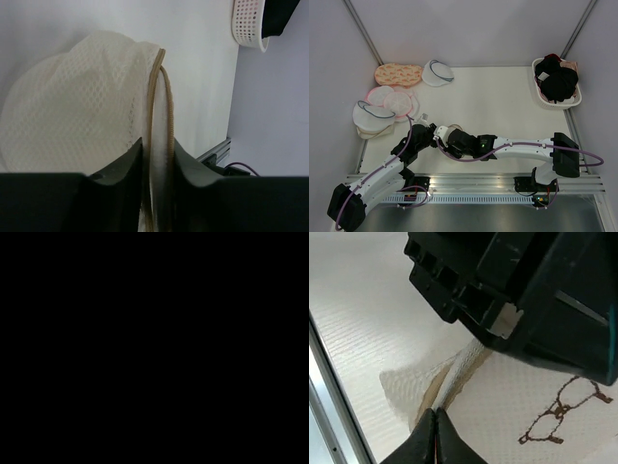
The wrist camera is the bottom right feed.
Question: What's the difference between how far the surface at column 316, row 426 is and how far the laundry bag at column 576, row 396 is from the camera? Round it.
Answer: 4 centimetres

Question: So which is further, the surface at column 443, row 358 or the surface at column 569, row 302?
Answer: the surface at column 443, row 358

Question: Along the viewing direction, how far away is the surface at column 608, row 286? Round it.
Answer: 13 centimetres

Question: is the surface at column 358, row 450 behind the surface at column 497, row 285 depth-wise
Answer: yes

